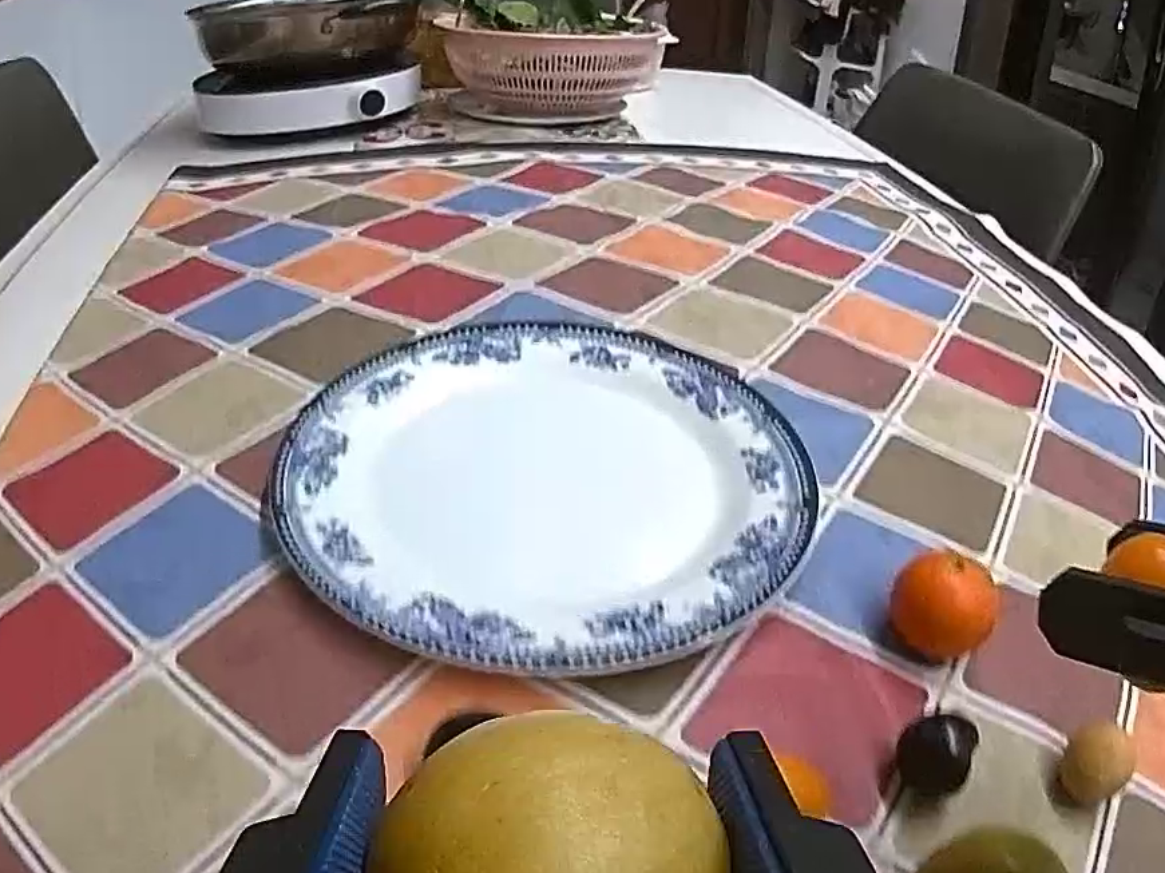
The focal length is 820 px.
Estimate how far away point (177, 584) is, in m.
0.285
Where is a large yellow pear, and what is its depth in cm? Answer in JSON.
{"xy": [551, 860], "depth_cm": 8.9}
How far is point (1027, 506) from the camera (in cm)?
34.1
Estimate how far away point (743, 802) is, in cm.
10.0
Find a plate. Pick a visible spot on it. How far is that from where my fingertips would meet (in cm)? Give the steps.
Where the fingertips would meet: at (544, 755), depth ≈ 13.1 cm
Plate: at (537, 497), depth ≈ 32.5 cm
Forward = object depth - fingertip depth = 32.5 - 13.1 = 19.4 cm
Right of the fingertips ≈ -0.3 cm
Down from the fingertips ≈ -5.2 cm
Distance = √(forward² + right² + down²) = √(19.4² + (-0.3)² + (-5.2)²) = 20.1 cm
